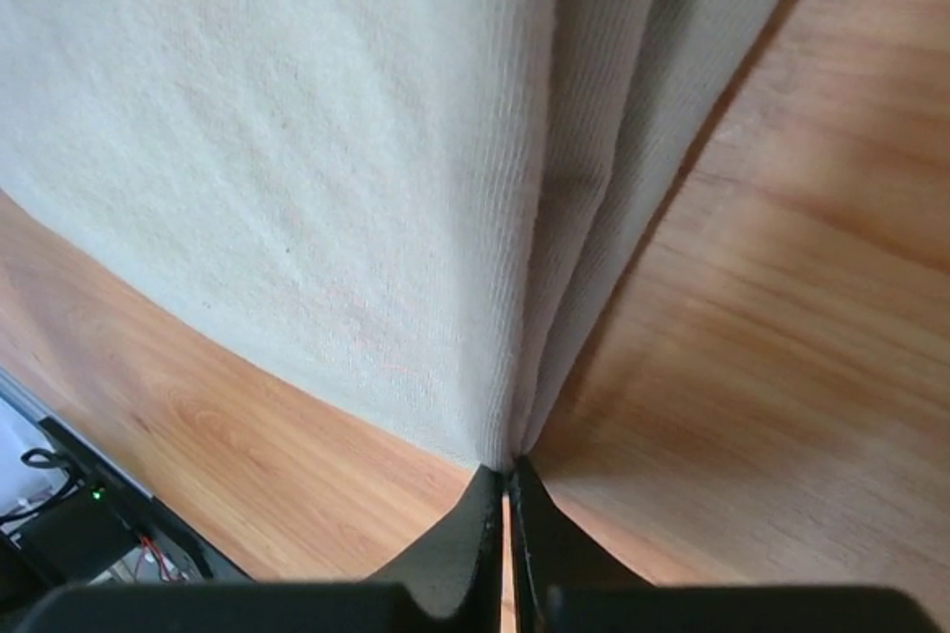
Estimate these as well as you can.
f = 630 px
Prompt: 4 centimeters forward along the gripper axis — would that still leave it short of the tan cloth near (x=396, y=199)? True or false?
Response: False

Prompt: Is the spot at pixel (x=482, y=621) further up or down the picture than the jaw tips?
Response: Down

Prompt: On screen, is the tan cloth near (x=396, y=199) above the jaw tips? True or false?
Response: True

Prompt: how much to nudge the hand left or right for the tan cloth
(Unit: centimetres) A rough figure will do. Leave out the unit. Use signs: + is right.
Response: -2

